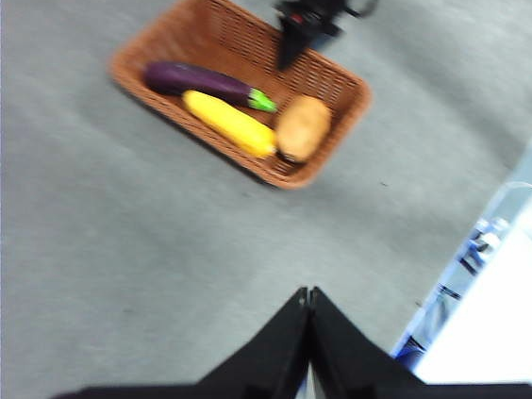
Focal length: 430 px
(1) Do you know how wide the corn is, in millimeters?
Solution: Roughly 37 mm.
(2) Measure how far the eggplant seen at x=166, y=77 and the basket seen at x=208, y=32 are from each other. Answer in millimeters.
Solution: Roughly 124 mm.
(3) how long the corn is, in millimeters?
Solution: Roughly 143 mm.
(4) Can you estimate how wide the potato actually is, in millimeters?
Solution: Roughly 59 mm.
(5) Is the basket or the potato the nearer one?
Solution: The potato.
